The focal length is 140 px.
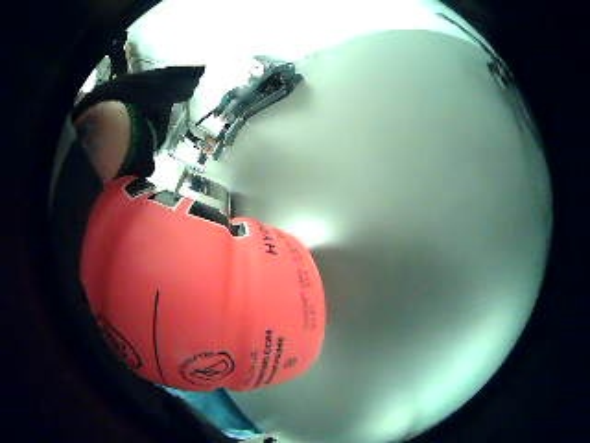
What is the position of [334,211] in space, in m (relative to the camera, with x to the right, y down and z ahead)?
(0.026, -0.001, 0.099)

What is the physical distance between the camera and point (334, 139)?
115 millimetres

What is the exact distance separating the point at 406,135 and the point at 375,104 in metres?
0.049

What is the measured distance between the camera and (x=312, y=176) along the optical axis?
121 mm

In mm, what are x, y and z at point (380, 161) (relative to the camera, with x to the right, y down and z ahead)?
(56, -36, 85)

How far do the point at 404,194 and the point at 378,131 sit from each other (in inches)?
2.16

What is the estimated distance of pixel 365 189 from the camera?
88 millimetres

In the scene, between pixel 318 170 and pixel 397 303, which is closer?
pixel 397 303

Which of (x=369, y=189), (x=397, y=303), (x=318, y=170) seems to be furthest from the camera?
(x=318, y=170)

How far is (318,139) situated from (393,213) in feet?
0.327

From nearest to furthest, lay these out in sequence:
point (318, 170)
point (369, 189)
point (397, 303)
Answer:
1. point (397, 303)
2. point (369, 189)
3. point (318, 170)

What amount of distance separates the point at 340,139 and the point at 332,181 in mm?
42

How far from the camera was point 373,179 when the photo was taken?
0.281 ft

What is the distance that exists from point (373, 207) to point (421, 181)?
3.5cm

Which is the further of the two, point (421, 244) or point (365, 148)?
point (365, 148)

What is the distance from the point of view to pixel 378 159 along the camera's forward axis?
0.086 m

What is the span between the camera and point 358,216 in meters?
0.087

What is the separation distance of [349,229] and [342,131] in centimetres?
8.8

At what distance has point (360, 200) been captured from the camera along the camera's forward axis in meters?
0.089

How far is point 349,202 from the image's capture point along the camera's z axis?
0.093m

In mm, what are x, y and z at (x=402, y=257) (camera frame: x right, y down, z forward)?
(58, 25, 64)

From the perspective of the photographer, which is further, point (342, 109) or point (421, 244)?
point (342, 109)

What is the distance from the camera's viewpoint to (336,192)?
102mm
